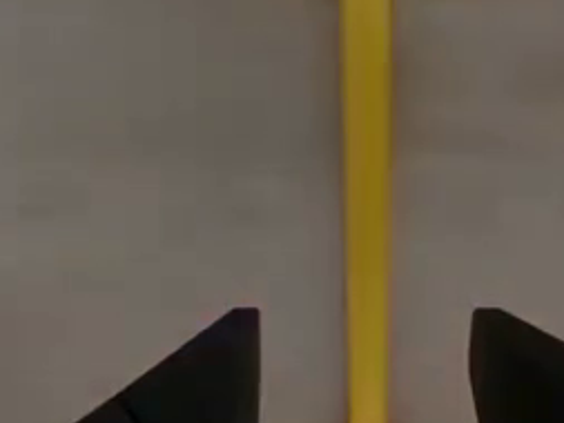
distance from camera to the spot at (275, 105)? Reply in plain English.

The spot at (275, 105) appears at a camera distance of 4.6 inches.

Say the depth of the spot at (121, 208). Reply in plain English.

Measured from the camera, the spot at (121, 208) is 4.9 inches away.

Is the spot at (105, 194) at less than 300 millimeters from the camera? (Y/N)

Y

